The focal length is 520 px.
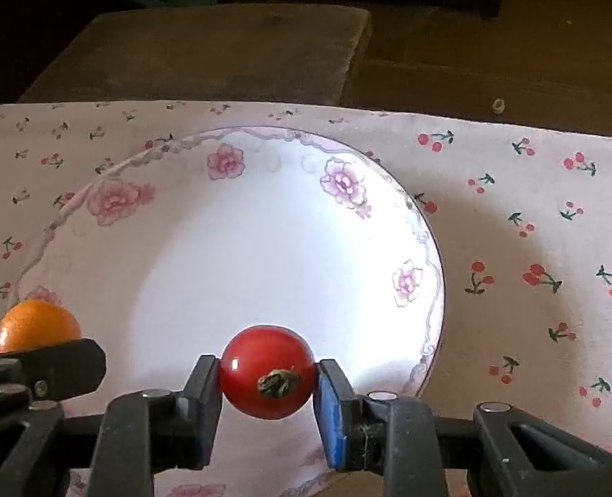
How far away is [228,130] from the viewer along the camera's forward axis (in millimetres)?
257

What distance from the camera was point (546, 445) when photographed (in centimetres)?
7.7

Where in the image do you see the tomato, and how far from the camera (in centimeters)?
[268,383], 13.0 centimeters

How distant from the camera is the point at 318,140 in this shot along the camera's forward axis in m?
0.244

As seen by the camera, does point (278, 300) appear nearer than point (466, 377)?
No

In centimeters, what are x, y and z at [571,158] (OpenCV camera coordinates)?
(14.7, -4.9, 25.6)

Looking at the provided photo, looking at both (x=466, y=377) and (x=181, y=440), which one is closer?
(x=181, y=440)

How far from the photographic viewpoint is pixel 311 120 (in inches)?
11.48

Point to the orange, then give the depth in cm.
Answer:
[35, 323], 16.3 cm

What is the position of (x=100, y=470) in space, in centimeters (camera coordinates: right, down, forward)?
(-3.0, 3.3, 6.7)

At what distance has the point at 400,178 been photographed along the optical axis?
26.3 cm

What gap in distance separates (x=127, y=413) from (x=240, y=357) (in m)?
0.050

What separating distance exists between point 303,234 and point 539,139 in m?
0.143

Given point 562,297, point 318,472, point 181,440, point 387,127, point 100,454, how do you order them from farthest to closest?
point 387,127 > point 562,297 > point 318,472 > point 181,440 > point 100,454

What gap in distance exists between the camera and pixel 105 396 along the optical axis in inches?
8.01

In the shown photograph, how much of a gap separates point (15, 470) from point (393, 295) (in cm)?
16.5

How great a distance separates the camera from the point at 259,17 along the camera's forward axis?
0.415 meters

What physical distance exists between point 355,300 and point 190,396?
0.394 feet

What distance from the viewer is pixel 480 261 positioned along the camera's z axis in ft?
0.762
